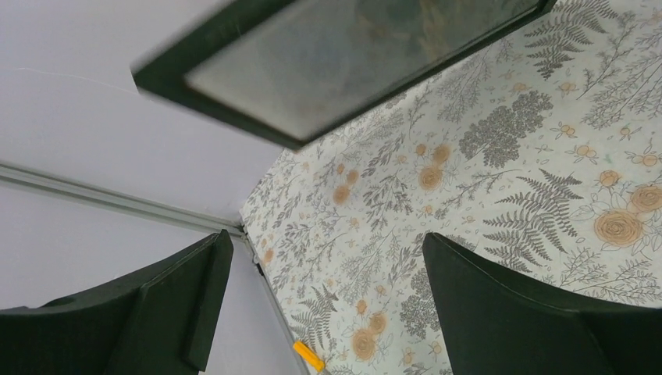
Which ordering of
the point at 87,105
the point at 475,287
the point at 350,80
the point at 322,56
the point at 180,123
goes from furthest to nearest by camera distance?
the point at 180,123 > the point at 87,105 > the point at 350,80 > the point at 322,56 > the point at 475,287

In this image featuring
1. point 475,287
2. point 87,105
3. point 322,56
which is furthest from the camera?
point 87,105

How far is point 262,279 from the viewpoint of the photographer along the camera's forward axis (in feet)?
2.56

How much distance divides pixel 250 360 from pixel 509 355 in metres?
0.58

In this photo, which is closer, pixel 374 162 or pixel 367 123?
pixel 374 162

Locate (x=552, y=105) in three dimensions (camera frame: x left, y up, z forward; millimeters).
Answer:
(-290, 113, 439)

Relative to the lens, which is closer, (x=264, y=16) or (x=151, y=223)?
(x=264, y=16)

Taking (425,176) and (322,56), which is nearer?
(322,56)

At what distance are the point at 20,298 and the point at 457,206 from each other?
60.2 cm

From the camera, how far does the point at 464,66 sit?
1.785 feet

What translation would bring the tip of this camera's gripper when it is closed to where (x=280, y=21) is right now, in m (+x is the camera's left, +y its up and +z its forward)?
(0.040, 0.155, 0.119)

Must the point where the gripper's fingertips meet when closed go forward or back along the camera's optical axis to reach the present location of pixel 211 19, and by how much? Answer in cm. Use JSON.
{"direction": "forward", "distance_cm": 9.3}

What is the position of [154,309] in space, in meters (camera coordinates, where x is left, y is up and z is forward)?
(0.045, -0.030, 0.083)

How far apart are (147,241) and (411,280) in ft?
1.64

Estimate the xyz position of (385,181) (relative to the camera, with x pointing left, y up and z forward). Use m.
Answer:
(-0.091, 0.016, 0.583)

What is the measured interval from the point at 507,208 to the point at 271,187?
524 mm

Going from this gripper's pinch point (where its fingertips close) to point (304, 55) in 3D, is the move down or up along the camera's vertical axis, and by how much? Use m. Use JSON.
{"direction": "up", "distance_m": 0.152}

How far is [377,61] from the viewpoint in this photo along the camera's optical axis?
411mm

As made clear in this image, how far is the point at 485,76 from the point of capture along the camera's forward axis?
1.695 feet

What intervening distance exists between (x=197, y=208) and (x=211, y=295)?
0.73m

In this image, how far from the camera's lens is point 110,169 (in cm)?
63.6

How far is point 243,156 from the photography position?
77.7 cm

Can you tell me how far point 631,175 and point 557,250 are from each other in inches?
4.35

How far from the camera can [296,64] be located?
0.34 meters

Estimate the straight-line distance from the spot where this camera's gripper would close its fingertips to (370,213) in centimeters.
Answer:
44.0

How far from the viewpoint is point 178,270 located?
0.315ft

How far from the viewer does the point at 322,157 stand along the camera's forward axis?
71.1cm
